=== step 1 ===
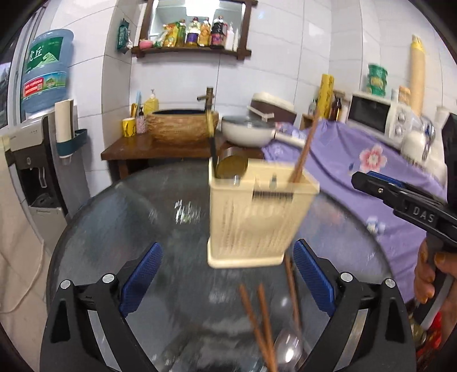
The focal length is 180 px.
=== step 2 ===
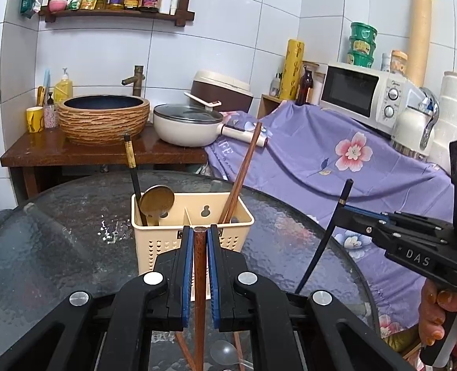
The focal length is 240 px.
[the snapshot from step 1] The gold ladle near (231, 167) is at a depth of 24 centimetres.
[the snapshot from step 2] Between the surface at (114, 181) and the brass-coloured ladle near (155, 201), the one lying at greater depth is the surface at (114, 181).
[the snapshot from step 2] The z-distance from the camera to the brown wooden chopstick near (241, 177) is 33 centimetres.
